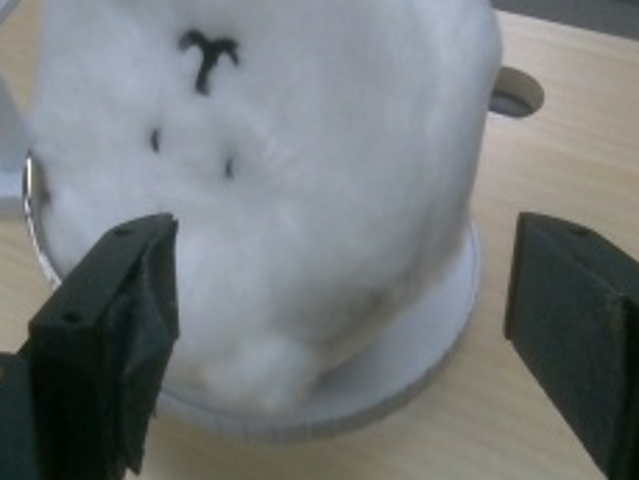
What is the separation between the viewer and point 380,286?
0.124m

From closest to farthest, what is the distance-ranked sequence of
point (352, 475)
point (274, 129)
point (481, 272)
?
point (274, 129)
point (352, 475)
point (481, 272)

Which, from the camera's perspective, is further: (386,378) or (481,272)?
(481,272)

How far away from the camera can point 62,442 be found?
0.070 meters

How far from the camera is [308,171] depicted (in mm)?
137

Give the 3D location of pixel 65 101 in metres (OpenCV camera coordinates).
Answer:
(-0.076, -0.041, 0.175)

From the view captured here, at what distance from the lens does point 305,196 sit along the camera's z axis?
0.445ft

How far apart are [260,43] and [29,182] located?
0.091 m

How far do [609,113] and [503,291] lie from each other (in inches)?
5.58

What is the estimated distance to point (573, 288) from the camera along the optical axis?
84mm

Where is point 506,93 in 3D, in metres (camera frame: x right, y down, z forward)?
(0.110, -0.086, 0.359)

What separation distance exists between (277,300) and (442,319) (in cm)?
12.1

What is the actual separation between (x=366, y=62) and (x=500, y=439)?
0.520 ft

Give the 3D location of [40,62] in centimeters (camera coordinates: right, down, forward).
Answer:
(-8.6, -5.4, 17.9)

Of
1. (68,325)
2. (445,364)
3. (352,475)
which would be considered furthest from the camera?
(445,364)

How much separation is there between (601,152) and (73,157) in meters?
0.260

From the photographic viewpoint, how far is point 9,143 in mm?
279

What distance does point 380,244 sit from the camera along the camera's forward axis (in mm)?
121

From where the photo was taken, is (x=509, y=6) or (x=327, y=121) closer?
(x=327, y=121)

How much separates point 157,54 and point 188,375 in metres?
0.085

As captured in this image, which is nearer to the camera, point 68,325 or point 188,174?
point 68,325

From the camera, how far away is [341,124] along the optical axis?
0.129m

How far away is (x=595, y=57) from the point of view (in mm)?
366
